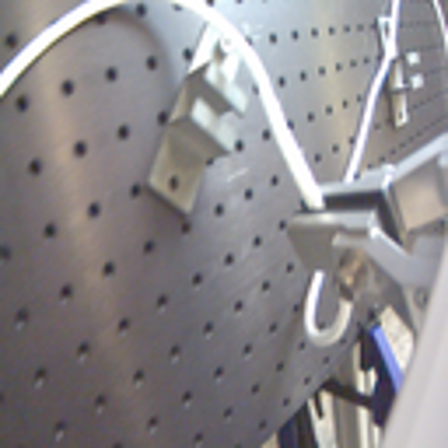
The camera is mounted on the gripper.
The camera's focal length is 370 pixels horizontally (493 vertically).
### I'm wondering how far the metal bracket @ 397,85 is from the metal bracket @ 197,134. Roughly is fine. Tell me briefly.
Just about 10 in.

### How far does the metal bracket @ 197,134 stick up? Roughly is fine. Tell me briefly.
I'd say 1 in.

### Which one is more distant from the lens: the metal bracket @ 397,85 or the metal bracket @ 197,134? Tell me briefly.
The metal bracket @ 397,85 is the more distant one.

